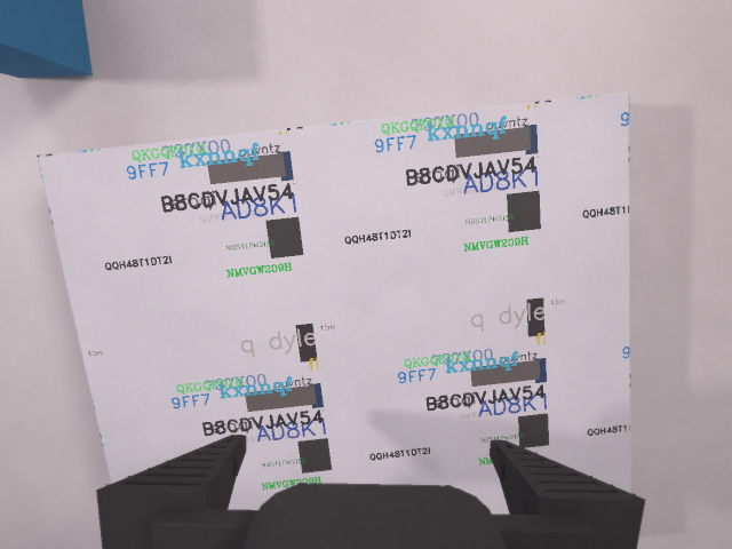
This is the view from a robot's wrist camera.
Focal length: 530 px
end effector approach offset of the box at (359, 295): 4.3 centimeters.
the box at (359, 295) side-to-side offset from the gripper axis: 0.3 centimeters left.
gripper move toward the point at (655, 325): 13.8 centimeters right; 1.3 centimeters up; 8.1 centimeters forward.
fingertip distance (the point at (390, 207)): 8.6 centimeters.
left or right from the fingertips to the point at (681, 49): Right.
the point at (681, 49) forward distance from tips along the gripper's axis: 8.5 centimeters.
